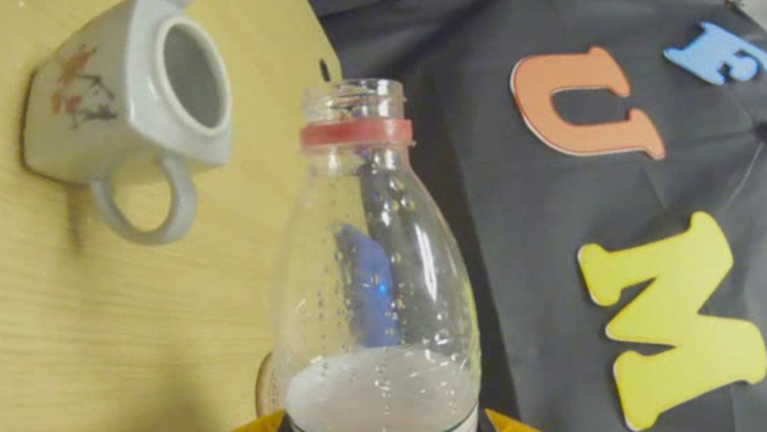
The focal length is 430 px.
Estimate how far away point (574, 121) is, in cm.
81.1
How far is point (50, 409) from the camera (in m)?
0.124
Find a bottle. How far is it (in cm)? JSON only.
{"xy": [376, 362], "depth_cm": 10.7}
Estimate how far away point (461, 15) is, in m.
1.025
